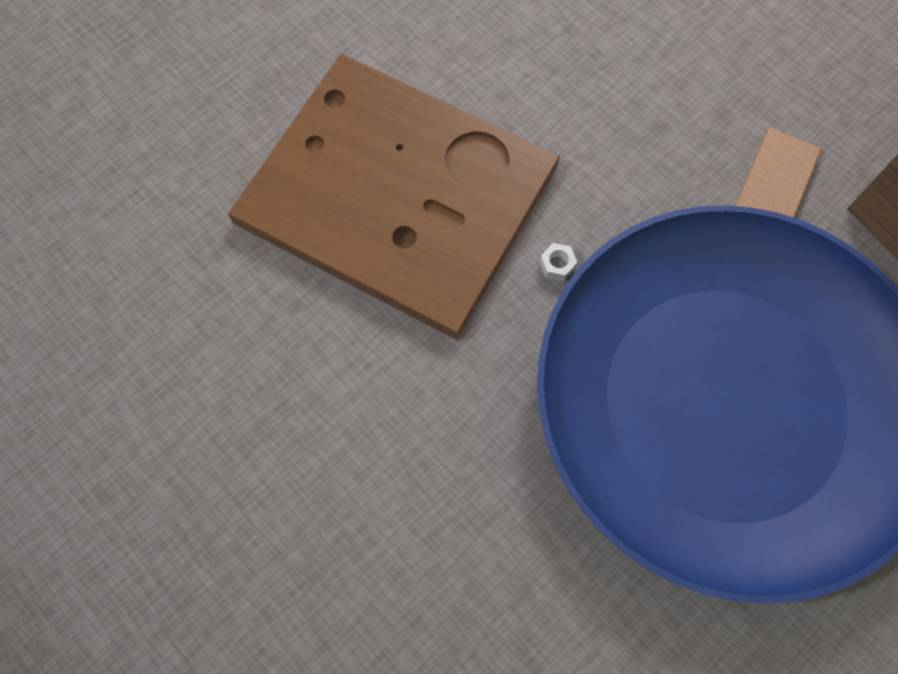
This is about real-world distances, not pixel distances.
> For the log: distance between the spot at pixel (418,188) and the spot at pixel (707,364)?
6.7 inches
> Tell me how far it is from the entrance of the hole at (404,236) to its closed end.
0.3 inches
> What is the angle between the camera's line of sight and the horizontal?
71°
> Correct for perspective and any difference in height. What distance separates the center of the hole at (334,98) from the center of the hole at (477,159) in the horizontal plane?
3.4 inches
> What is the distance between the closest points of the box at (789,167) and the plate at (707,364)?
0.5 inches
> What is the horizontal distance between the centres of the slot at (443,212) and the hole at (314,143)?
3.1 inches
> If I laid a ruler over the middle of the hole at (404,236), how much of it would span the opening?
0.5 inches
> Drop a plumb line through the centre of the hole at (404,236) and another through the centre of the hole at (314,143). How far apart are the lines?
2.9 inches
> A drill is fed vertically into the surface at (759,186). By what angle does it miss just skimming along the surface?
90°
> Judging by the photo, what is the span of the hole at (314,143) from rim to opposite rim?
0.4 inches
